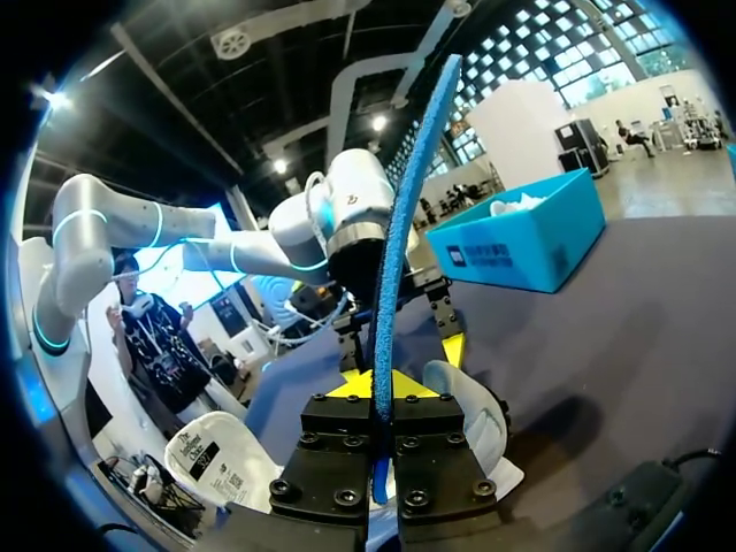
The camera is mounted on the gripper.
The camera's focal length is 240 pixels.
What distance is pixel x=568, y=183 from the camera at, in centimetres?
Close to 32 cm.

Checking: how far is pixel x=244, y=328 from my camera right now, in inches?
155 in or so.

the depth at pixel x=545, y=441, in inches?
It's roughly 6 in from the lens.

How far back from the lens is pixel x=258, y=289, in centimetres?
I'd estimate 297 cm.

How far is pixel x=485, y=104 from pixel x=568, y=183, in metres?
Approximately 6.25 m.

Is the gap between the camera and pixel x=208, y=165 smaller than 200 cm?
nope

